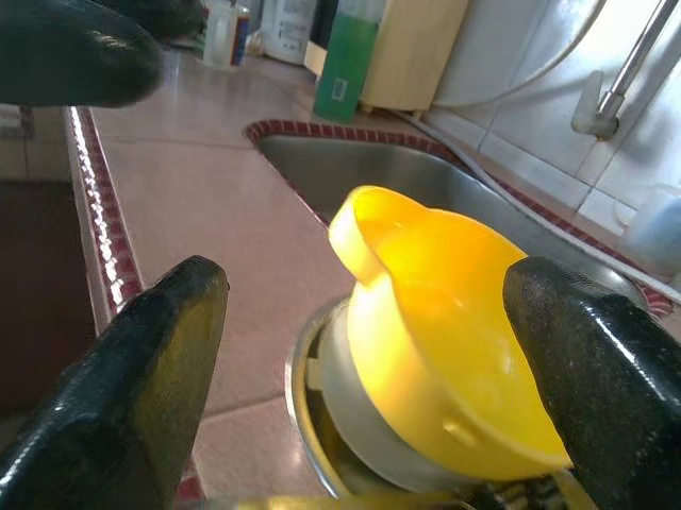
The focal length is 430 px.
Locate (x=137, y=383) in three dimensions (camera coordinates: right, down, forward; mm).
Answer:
(-29, 19, 60)

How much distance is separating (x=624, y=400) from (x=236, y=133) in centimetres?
44.2

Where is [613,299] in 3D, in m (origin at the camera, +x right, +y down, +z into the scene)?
(0.045, 0.008, 0.071)

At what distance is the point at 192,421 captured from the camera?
8.0 centimetres

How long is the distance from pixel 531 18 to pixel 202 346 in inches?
26.97

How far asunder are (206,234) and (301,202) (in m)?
0.10

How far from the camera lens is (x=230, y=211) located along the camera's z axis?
313mm

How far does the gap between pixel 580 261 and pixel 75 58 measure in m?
0.51

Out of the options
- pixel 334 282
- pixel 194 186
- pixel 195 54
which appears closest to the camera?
pixel 334 282

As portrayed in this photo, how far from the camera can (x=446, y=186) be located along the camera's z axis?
0.63 metres

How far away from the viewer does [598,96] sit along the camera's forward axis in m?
0.48

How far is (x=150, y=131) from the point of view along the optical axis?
1.300ft

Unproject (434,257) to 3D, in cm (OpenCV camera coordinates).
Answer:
(4.2, 0.4, 19.7)

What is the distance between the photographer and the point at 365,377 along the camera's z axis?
15.4 cm

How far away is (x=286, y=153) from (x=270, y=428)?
0.41 m

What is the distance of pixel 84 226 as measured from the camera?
28.5 cm

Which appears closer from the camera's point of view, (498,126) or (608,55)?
(608,55)

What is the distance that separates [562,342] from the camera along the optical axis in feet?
0.25

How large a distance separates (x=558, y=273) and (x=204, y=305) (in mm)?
70

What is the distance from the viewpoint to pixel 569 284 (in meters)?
0.08

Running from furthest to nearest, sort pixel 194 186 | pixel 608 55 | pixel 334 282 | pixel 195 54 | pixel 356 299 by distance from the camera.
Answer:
1. pixel 195 54
2. pixel 608 55
3. pixel 194 186
4. pixel 334 282
5. pixel 356 299

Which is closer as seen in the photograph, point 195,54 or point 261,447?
point 261,447
